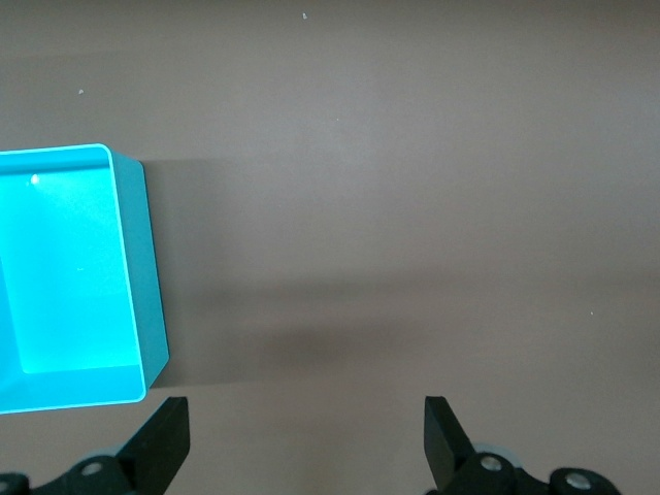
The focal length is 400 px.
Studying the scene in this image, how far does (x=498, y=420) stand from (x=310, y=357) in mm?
306

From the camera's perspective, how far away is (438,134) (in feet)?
1.79

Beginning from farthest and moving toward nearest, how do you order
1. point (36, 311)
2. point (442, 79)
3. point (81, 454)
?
point (81, 454) → point (36, 311) → point (442, 79)

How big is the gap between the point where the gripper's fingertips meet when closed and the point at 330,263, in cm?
40.9

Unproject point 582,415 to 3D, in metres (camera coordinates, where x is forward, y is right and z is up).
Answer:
(0.612, 0.385, -0.252)

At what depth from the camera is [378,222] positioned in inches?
22.15

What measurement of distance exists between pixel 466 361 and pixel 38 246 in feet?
2.10

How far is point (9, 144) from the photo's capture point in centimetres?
53.9

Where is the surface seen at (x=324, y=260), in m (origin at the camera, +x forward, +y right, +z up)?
(0.570, -0.013, -0.012)

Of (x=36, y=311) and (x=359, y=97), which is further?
(x=36, y=311)

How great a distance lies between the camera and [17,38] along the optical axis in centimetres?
51.8

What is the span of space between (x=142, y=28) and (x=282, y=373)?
51.1cm

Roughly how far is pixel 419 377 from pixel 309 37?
0.50 meters

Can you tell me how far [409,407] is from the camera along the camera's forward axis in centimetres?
60.6

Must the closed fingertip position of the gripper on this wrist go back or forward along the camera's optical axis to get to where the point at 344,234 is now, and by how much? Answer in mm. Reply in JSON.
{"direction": "forward", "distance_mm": 400}

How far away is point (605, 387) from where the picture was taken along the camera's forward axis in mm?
606

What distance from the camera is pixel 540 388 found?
0.60 m

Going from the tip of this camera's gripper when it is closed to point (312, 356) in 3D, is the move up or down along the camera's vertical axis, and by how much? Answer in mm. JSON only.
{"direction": "down", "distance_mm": 92}

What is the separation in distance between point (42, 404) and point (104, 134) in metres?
0.36

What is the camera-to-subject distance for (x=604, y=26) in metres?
0.53

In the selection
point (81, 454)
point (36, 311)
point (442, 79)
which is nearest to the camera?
point (442, 79)

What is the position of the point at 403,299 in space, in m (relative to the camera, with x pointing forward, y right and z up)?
(0.580, 0.102, -0.069)

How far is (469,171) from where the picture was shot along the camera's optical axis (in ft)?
1.81

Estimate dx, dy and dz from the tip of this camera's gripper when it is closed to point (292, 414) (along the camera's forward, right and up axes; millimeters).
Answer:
(441, -52, -184)

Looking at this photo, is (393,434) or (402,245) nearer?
(402,245)

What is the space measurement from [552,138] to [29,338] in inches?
31.42

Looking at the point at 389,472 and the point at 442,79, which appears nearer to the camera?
the point at 442,79
